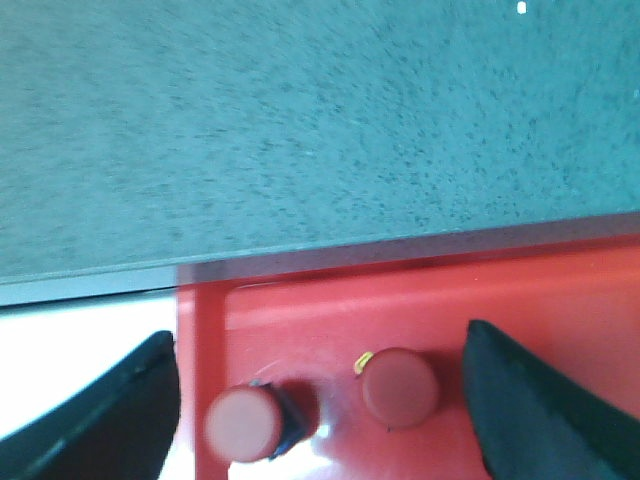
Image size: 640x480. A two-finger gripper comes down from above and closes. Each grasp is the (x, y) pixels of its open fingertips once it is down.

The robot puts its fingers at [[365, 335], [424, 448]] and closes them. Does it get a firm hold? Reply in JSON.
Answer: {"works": true}

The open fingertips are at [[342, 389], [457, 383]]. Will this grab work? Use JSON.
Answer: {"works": true}

